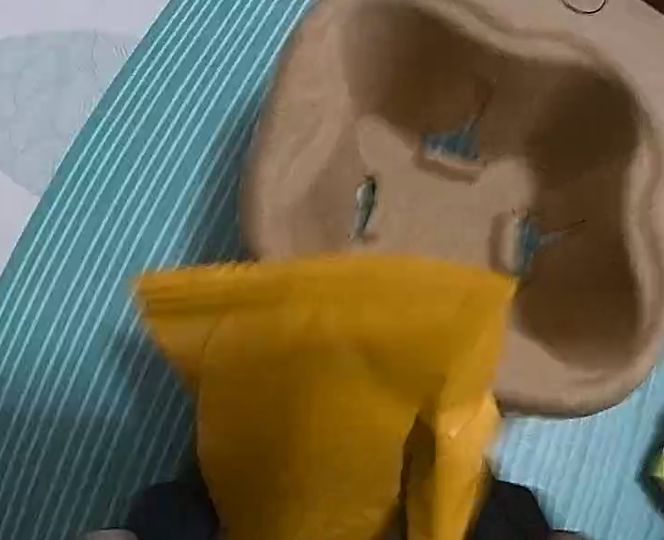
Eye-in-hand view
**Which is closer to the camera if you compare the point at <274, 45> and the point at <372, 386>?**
point at <372, 386>

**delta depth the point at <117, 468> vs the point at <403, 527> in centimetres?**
3.9

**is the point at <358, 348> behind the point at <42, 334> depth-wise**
Nope

